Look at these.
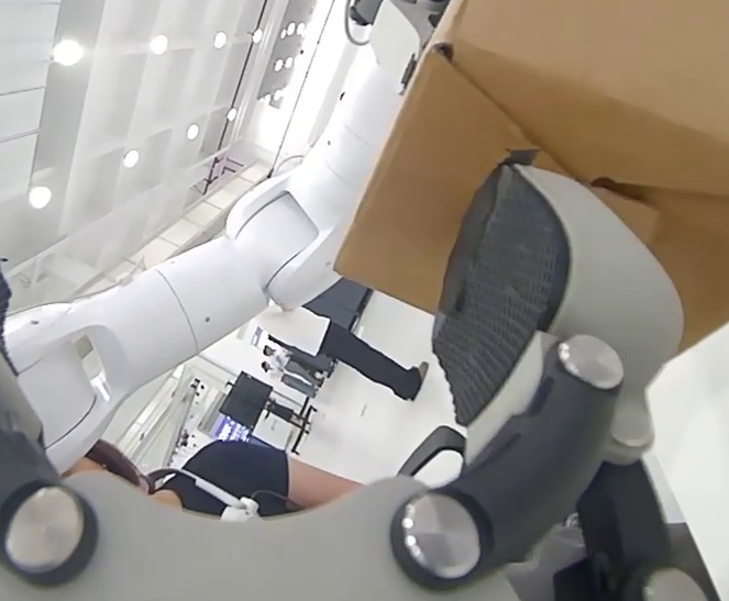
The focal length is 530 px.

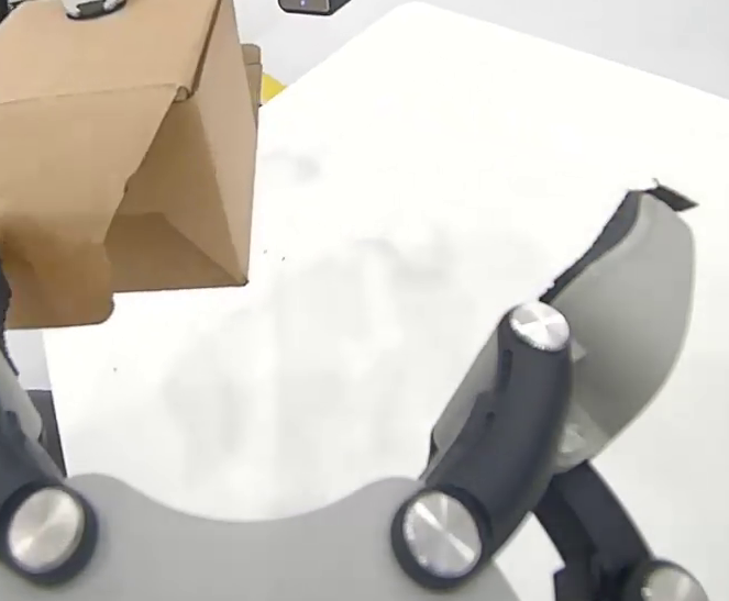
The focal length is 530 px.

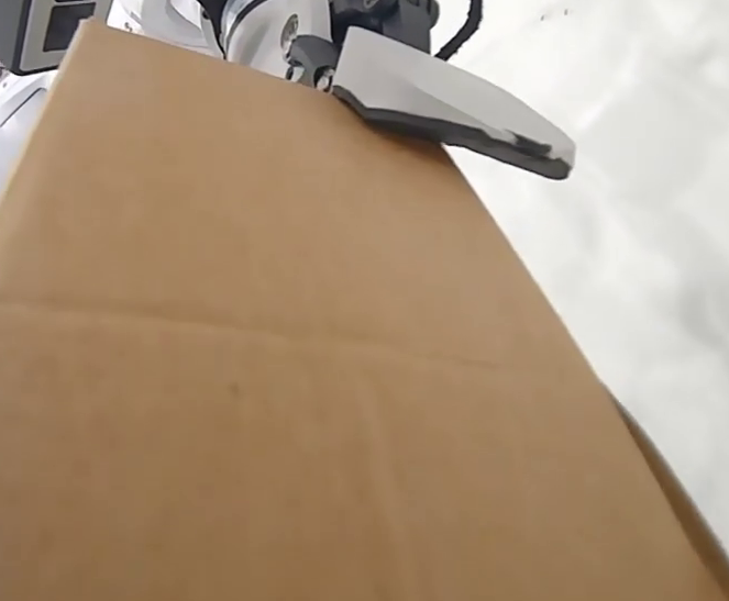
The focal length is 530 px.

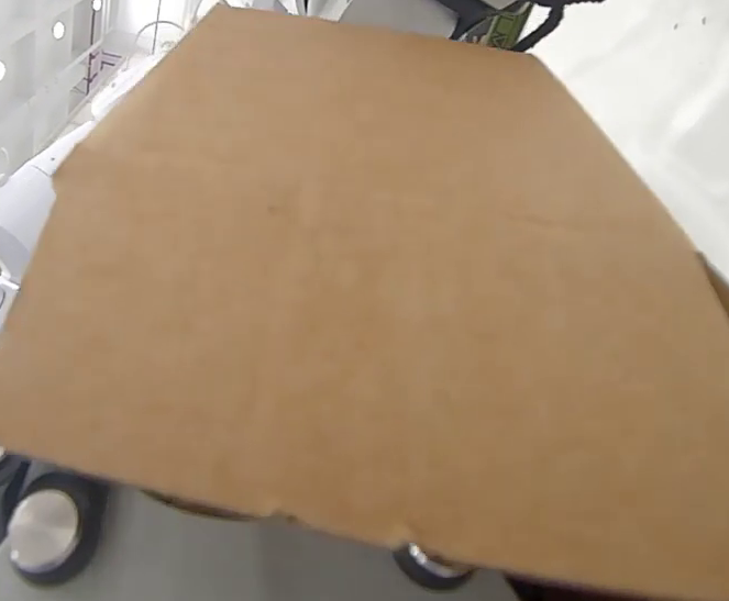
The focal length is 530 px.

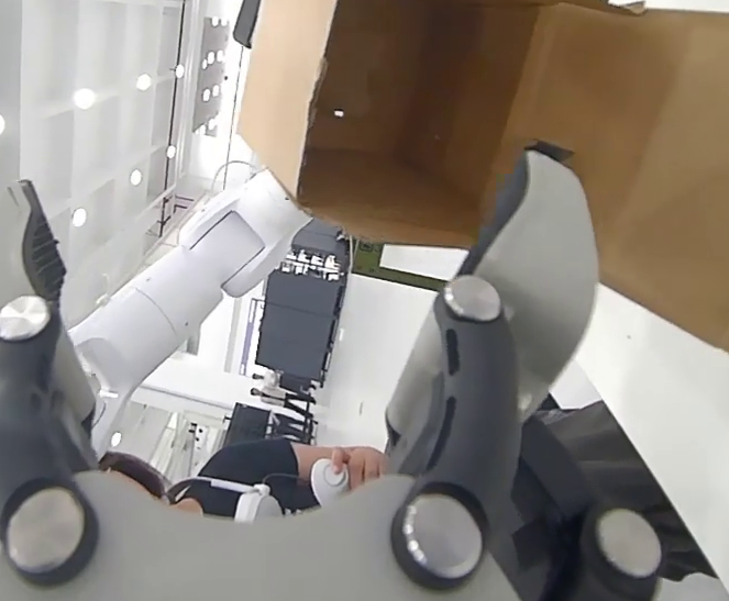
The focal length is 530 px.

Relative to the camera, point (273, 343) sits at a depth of 4.55 m.
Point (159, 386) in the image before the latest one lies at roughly 0.06 m from the camera.
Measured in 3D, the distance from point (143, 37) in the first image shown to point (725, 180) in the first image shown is 5.44 m.
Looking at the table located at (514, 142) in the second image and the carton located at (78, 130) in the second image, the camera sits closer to the carton.
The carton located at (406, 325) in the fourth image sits 0.07 m from the camera.
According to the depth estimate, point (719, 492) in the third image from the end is 0.29 m from the camera.
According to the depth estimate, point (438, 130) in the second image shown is 0.50 m from the camera.
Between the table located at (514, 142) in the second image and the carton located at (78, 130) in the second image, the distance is 0.42 m.
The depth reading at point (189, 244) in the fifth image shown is 0.55 m.
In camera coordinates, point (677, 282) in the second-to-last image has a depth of 0.09 m.
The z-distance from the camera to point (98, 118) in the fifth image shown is 4.99 m.
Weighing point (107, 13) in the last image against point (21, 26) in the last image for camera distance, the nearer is point (21, 26) in the last image.
